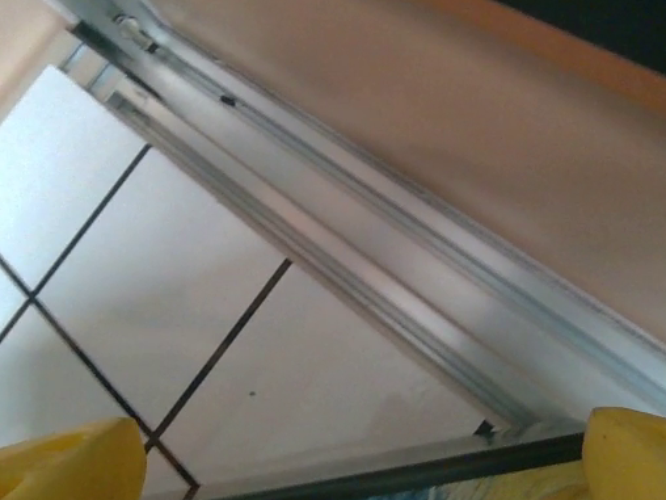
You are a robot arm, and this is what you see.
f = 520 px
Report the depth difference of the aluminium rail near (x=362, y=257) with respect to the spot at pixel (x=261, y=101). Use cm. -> -3.2
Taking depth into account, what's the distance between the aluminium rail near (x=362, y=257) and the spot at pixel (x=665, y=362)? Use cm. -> 11.2
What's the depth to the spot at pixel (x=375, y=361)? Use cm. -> 19.8
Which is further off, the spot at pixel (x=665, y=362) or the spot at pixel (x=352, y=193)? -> spot at pixel (x=352, y=193)
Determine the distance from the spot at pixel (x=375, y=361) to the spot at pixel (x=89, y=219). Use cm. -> 16.2
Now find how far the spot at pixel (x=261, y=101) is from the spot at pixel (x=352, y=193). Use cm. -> 6.7
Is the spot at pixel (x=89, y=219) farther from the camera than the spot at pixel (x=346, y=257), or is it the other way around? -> spot at pixel (x=89, y=219)
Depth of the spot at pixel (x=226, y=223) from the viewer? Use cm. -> 23.4
